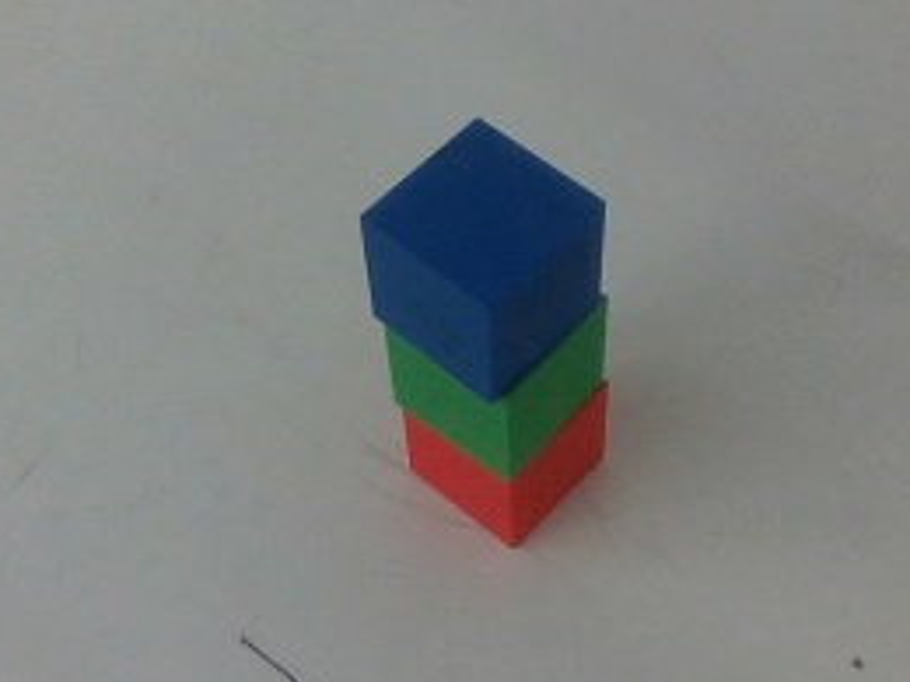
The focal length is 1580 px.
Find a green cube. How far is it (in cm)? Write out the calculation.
Pixel: (495, 428)
Endpoints: (407, 409), (601, 381)
Size in the image = √((601 − 407)² + (409 − 381)²) = 196 px
Physical size ≈ 6.3 cm
Distance = focal length × physical size / size in the image = 1580 × 6.3 / 196 = 50.8 cm
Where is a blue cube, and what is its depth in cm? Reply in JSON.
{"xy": [481, 236], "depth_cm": 43.8}
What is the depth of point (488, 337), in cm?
43.7
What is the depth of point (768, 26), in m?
0.673
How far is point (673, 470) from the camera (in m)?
0.553
